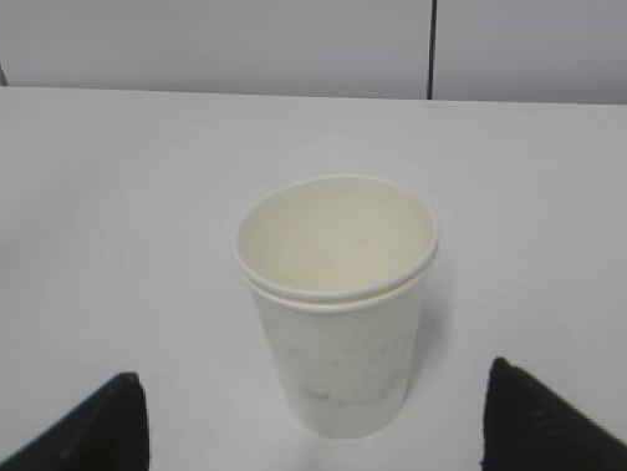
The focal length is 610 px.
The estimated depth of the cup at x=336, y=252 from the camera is 10.7 inches.
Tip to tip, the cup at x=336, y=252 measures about 4.0 inches.
